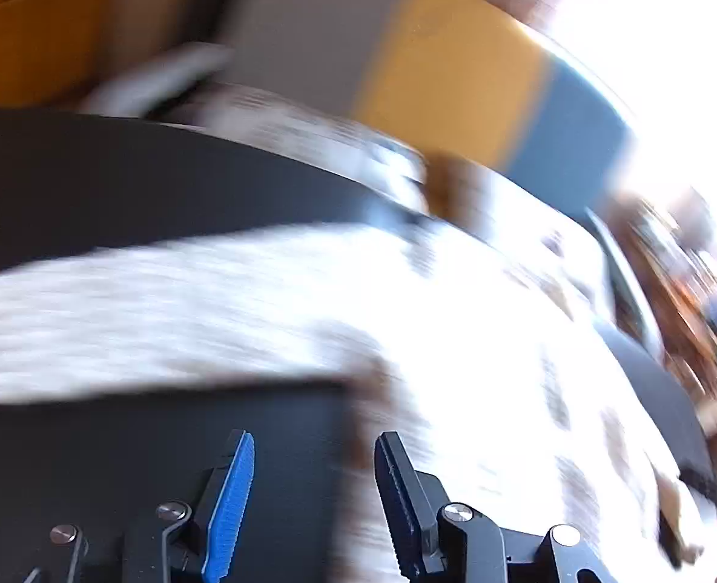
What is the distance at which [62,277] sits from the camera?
0.779ft

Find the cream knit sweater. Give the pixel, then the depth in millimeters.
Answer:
(434, 341), 332 millimeters

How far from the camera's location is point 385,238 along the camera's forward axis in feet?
1.397

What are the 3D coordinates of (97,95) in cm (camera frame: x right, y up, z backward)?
(-46.3, 39.3, -50.0)

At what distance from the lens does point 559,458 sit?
0.999 ft

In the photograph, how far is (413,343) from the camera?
0.319 meters

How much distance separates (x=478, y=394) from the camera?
1.021 feet

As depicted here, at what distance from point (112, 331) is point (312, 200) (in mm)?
276

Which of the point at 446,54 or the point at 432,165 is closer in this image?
the point at 446,54

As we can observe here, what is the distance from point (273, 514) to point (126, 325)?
16.9 cm

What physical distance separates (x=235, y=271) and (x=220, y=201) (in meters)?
0.115

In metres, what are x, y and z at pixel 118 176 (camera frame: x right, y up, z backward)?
(-0.265, 0.142, -0.345)

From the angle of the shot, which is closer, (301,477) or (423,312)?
(301,477)

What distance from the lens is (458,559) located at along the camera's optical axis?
0.063m

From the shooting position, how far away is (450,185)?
856 mm

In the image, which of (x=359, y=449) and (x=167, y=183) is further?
(x=167, y=183)

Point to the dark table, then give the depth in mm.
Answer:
(83, 450), 169 mm

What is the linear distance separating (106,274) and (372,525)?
0.279 metres

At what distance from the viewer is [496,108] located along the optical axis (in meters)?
0.822
